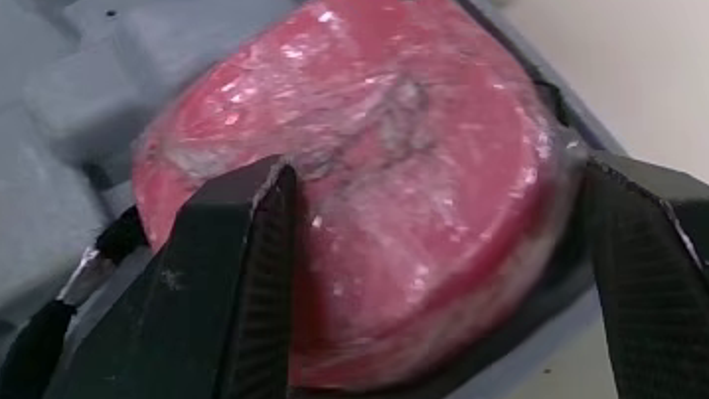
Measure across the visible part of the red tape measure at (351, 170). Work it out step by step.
True size ~ 5.7 cm
Edges: (237, 51), (496, 323)
Size in pixels = sqrt((496 - 237)**2 + (323 - 51)**2) = 376 px
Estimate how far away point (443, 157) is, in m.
0.102
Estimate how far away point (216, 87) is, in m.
0.119
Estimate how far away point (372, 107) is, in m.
0.110
